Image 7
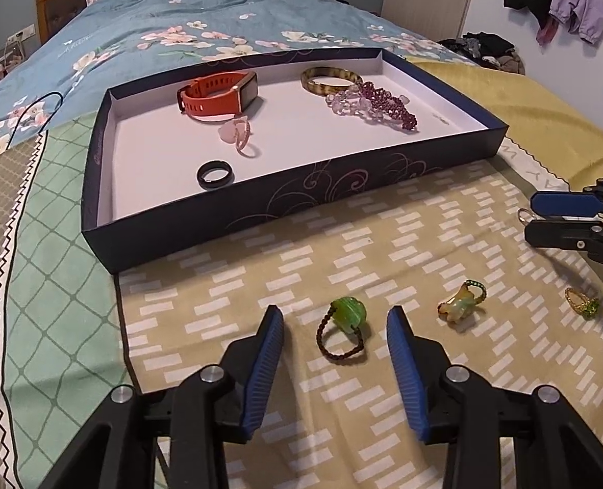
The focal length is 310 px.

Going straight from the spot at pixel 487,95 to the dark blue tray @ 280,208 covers 0.35m.
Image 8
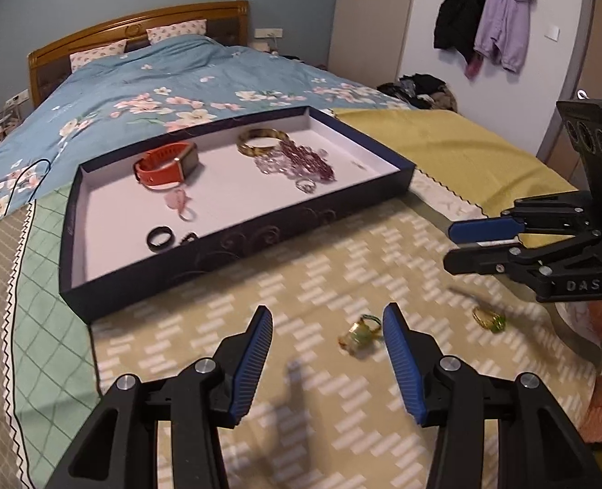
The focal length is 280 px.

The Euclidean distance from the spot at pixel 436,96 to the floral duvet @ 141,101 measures 1.59m.
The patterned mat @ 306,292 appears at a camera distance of 0.17m.
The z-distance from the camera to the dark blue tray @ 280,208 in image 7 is 0.16m.
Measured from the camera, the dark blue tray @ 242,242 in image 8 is 0.18m away.
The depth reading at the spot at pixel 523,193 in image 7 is 0.20m.
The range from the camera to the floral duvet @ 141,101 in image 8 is 0.62m.
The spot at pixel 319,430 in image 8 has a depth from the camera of 0.11m.
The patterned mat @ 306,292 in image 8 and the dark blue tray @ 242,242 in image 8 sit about 0.05m from each other.
